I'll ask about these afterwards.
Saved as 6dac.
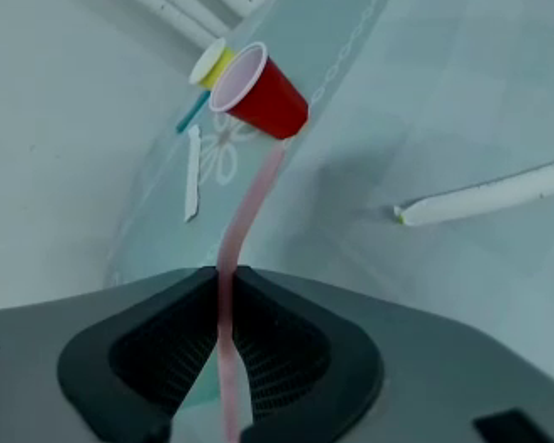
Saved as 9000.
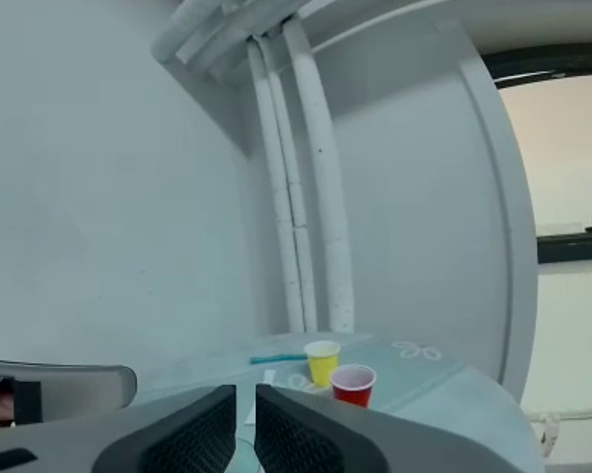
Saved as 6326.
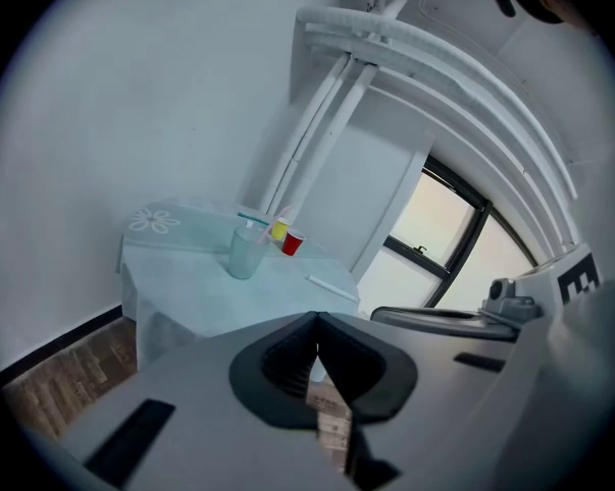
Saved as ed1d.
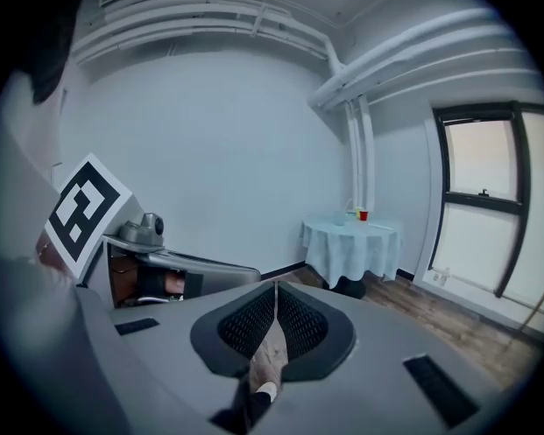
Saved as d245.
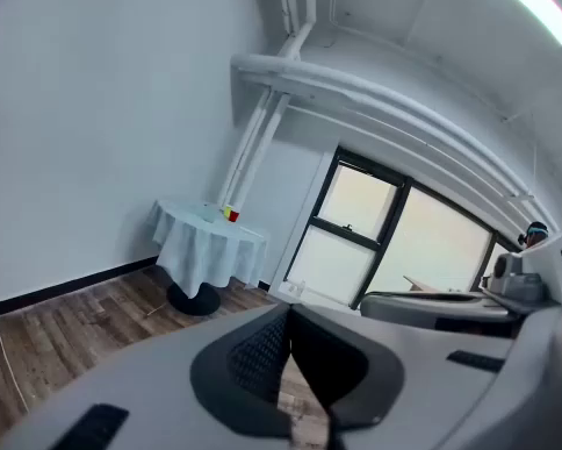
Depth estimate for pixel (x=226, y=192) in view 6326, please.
Close to 96.2 cm.
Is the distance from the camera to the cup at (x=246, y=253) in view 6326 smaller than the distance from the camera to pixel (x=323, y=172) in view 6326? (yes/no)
yes
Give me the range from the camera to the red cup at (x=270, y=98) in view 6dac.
It's roughly 18.8 cm from the lens.
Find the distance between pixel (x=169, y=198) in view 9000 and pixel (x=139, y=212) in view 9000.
Best guess: 13.9 cm.
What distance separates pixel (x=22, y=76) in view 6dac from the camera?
I'd say 41.4 cm.
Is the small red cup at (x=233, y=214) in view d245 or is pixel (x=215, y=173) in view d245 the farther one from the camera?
That would be pixel (x=215, y=173) in view d245.
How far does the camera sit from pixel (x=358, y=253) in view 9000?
92.2 cm or so.
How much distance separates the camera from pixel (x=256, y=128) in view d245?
I'd estimate 150.8 cm.
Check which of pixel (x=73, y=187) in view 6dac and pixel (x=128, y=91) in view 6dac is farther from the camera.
Pixel (x=128, y=91) in view 6dac is further.
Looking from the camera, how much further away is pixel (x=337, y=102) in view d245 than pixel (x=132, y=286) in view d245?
About 23.7 cm.
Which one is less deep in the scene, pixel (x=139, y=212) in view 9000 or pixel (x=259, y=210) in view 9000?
Pixel (x=139, y=212) in view 9000.
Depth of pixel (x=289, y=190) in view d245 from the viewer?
Roughly 170.6 cm.
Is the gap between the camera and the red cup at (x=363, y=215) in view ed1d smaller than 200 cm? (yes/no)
yes
